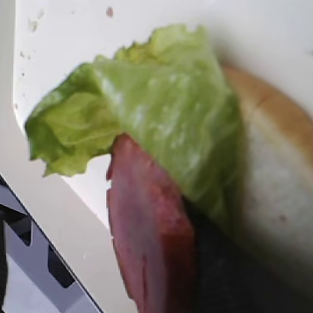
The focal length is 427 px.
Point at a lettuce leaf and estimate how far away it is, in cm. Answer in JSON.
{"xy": [152, 115], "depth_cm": 10.4}
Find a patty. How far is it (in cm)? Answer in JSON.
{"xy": [149, 255], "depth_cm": 11.2}
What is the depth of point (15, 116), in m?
0.259
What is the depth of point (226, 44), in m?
0.123
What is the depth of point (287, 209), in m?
0.106
